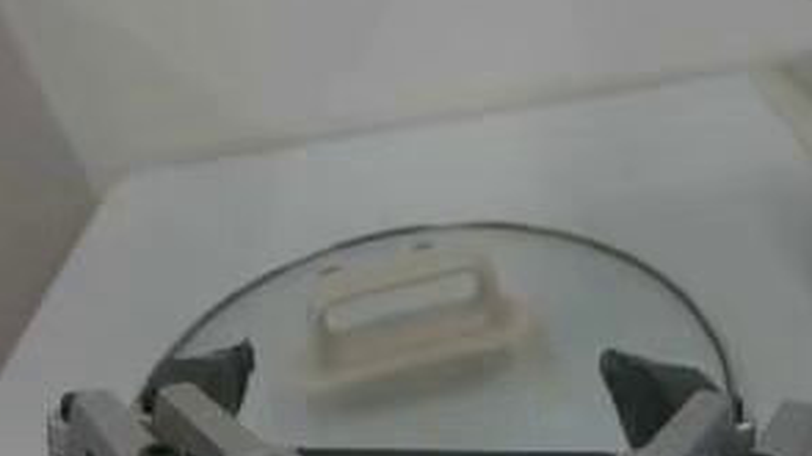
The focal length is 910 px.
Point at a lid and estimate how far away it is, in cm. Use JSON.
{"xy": [429, 333], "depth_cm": 41.2}
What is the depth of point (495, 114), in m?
0.684
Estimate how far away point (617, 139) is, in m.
0.615
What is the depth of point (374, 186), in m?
0.618
